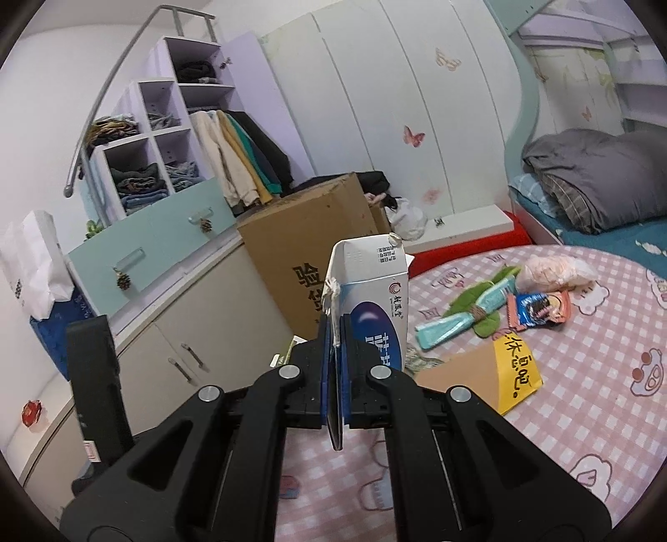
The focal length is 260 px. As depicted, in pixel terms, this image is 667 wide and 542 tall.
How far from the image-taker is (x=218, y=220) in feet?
3.310

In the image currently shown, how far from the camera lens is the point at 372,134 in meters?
1.305

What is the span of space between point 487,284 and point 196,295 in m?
0.808

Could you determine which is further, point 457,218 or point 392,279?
point 457,218

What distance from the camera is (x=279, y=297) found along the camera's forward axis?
1.066 metres

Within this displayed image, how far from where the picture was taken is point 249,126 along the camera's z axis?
1203mm

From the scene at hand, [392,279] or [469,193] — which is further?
[469,193]

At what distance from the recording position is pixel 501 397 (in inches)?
5.97

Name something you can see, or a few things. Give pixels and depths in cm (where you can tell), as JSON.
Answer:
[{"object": "worktop", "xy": [584, 417]}, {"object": "blue-and-white carton", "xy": [371, 292], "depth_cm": 13.8}]

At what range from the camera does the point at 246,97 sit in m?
1.272

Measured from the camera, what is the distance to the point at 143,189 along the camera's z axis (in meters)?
0.705

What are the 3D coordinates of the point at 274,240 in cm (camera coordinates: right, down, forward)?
(-22.4, -5.8, 93.3)

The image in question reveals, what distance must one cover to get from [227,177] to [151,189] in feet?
1.205

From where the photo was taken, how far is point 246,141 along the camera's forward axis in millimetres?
1081

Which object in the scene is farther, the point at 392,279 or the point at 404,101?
the point at 404,101

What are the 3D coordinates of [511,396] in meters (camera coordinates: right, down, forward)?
(0.144, 0.114, 0.149)

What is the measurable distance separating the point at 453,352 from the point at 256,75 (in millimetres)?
1641

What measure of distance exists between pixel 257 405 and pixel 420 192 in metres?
1.480
